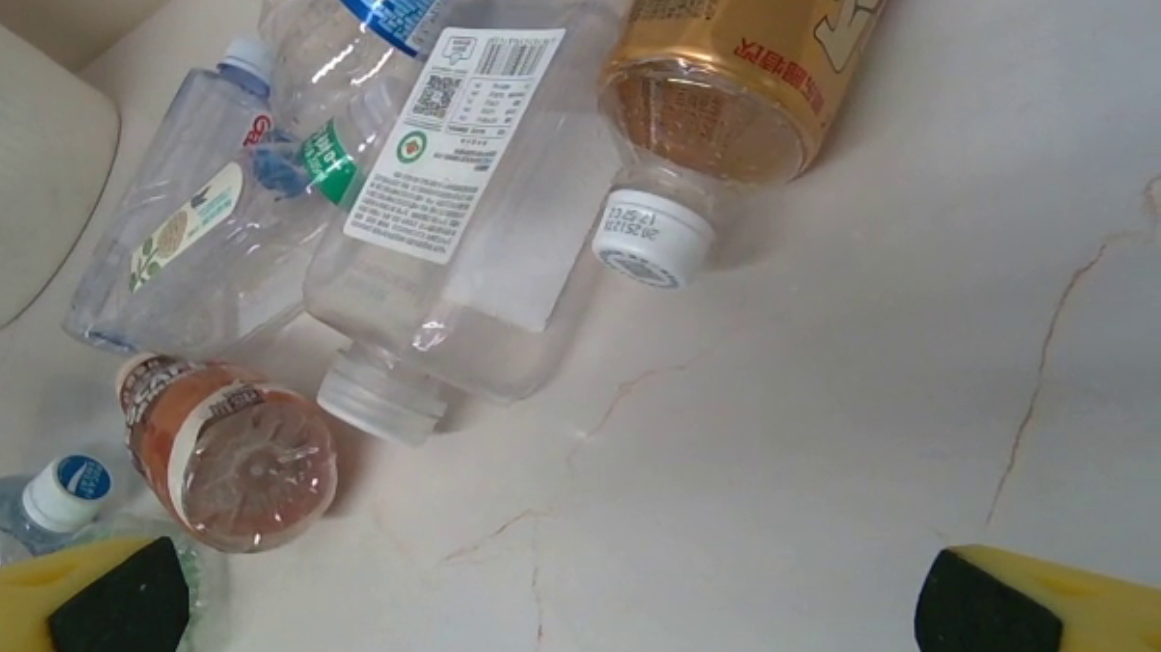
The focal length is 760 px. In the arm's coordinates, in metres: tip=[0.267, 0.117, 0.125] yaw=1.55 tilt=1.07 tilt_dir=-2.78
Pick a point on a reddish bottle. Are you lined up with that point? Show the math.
Reddish bottle: at (226, 448)
Going straight down, the gripper lands at: (819, 642)
Error right in the picture ≈ -0.166 m
Error up in the picture ≈ 0.060 m
Picture right, in the arm's axes = (cos(yaw), sin(yaw)) = (cos(1.55), sin(1.55)) = (0.021, 1.000)
Picture up, in the arm's axes = (-sin(yaw), cos(yaw)) = (-1.000, 0.021)
Move = error right × picture right + error up × picture up = -0.166 × (0.021, 1.000) + 0.060 × (-1.000, 0.021) = (-0.063, -0.165) m
Goal = tip + move = (0.267, 0.117) + (-0.063, -0.165) = (0.204, -0.048) m
Length of the move = √((-0.063)² + (-0.165)²) = 0.177 m
Lined up (within 0.02 m)? 0.177 ≥ 0.02, so no
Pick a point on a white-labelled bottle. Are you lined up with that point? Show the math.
White-labelled bottle: at (467, 213)
Going straight down, the gripper lands at: (819, 642)
Error right in the picture ≈ -0.071 m
Error up in the picture ≈ 0.118 m
Picture right, in the arm's axes = (cos(yaw), sin(yaw)) = (cos(1.55), sin(1.55)) = (0.021, 1.000)
Picture up, in the arm's axes = (-sin(yaw), cos(yaw)) = (-1.000, 0.021)
Move = error right × picture right + error up × picture up = -0.071 × (0.021, 1.000) + 0.118 × (-1.000, 0.021) = (-0.119, -0.069) m
Goal = tip + move = (0.267, 0.117) + (-0.119, -0.069) = (0.148, 0.048) m
Length of the move = √((-0.119)² + (-0.069)²) = 0.138 m
Lined up (within 0.02 m)? 0.138 ≥ 0.02, so no
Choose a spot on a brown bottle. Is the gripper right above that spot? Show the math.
Brown bottle: at (737, 20)
Going straight down, the gripper lands at: (819, 642)
Error right in the picture ≈ 0.019 m (as if seen from straight overhead; perspective puts the point's pixel left of the landing spot)
Error up in the picture ≈ 0.136 m
Picture right, in the arm's axes = (cos(yaw), sin(yaw)) = (cos(1.55), sin(1.55)) = (0.021, 1.000)
Picture up, in the arm's axes = (-sin(yaw), cos(yaw)) = (-1.000, 0.021)
Move = error right × picture right + error up × picture up = 0.019 × (0.021, 1.000) + 0.136 × (-1.000, 0.021) = (-0.136, 0.022) m
Goal = tip + move = (0.267, 0.117) + (-0.136, 0.022) = (0.131, 0.139) m
Length of the move = √((-0.136)² + 0.022²) = 0.138 m
Lined up (within 0.02 m)? 0.138 ≥ 0.02, so no
